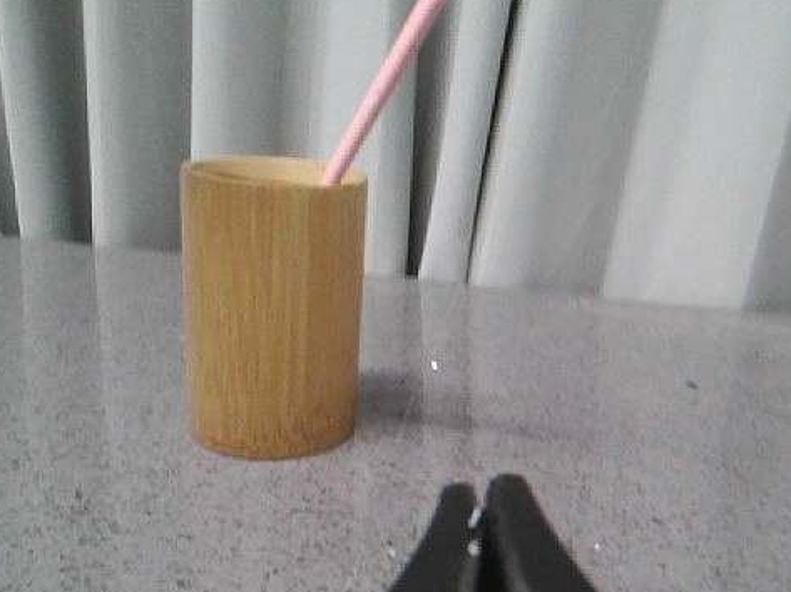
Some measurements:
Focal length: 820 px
length of the bamboo cup - 147 mm.
the bamboo cup grasp width - 75 mm.
